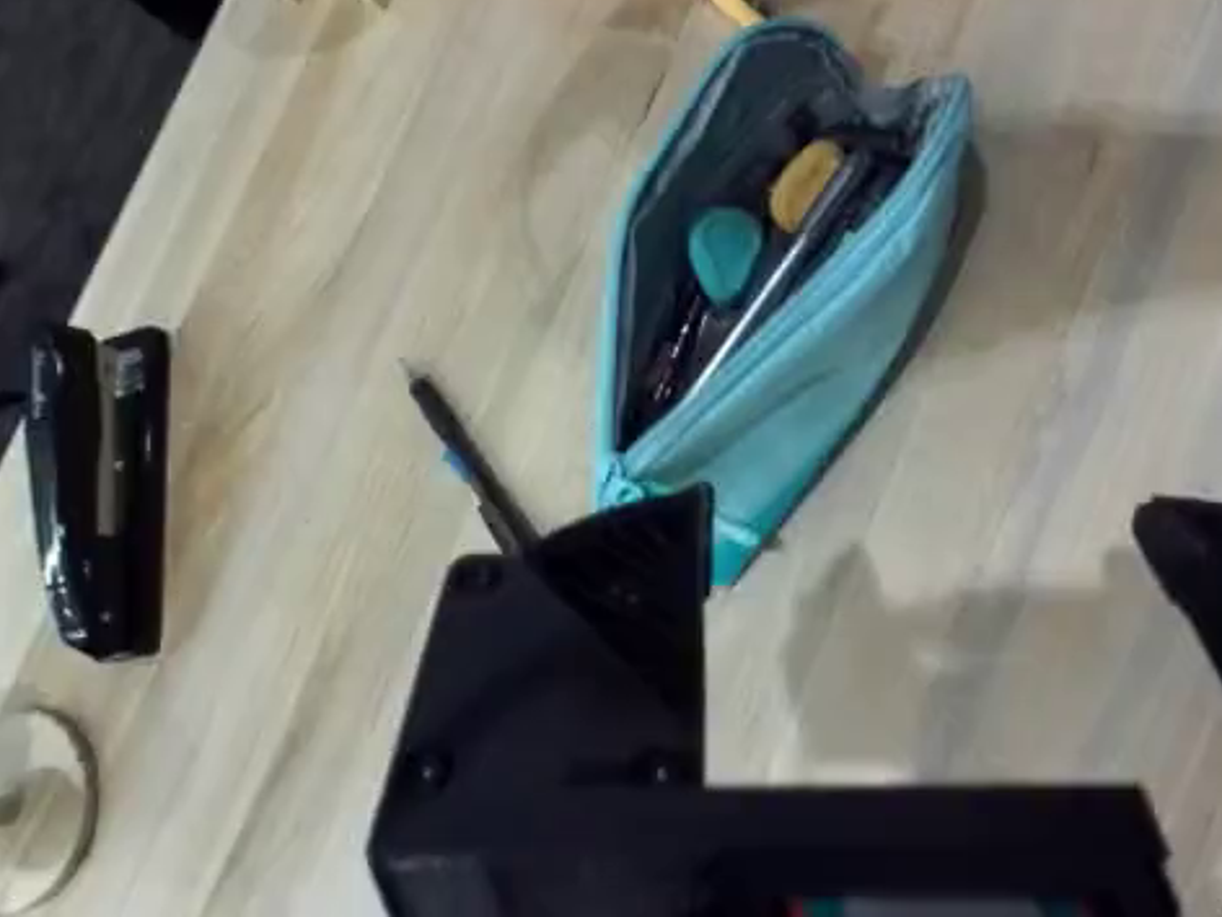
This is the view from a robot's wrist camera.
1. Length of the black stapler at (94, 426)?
around 165mm
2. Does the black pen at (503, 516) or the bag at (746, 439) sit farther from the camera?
the black pen
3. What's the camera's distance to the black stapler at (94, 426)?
around 497mm
